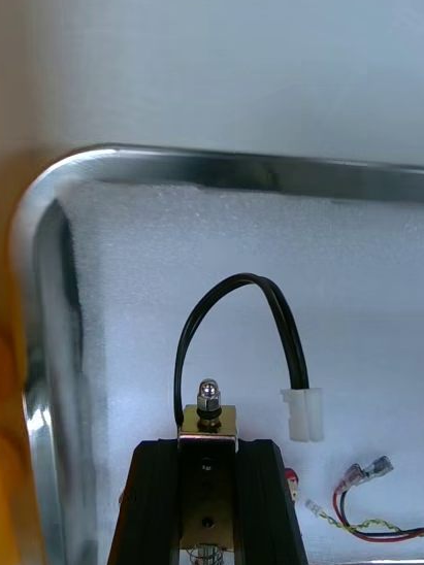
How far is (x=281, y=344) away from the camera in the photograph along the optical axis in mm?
189

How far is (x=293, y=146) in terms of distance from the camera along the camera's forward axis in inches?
6.11

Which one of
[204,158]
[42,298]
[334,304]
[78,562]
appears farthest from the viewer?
[78,562]

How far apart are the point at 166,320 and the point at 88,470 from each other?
0.10 meters

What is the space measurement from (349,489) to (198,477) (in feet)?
0.56

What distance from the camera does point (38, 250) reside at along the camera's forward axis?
139 mm

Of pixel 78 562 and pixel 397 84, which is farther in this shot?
pixel 78 562

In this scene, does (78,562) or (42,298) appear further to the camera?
(78,562)

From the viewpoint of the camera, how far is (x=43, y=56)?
0.449 feet

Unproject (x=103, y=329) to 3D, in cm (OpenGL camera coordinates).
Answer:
(-4.7, -2.0, -17.9)

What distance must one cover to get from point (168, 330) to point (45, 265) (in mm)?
61

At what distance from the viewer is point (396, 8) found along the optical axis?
138mm

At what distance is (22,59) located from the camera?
137mm

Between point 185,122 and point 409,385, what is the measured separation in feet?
0.54

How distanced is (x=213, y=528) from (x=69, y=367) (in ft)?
0.33

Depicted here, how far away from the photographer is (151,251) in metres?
0.17

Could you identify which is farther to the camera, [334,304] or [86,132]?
[334,304]

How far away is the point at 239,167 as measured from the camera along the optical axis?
0.13 metres

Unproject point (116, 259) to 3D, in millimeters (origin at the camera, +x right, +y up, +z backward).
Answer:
(-39, 10, -166)

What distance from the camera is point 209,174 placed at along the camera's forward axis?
0.420ft

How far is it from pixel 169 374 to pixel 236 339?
0.117 feet

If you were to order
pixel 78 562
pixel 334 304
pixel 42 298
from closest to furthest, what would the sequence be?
pixel 42 298, pixel 334 304, pixel 78 562

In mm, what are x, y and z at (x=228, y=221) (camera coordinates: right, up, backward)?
(7, 25, -163)
